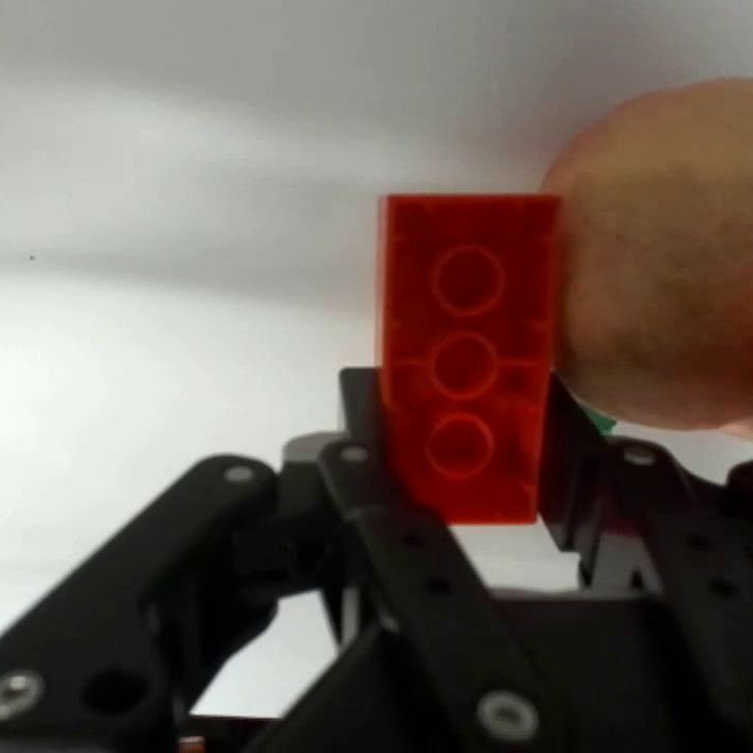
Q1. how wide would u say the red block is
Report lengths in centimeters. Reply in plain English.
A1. The red block has a width of 3.3 cm.

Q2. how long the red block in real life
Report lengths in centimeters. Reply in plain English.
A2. At full length, the red block measures close to 6.2 cm.

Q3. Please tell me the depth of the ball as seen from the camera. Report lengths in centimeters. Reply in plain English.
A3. The ball is at a depth of 13.1 cm.

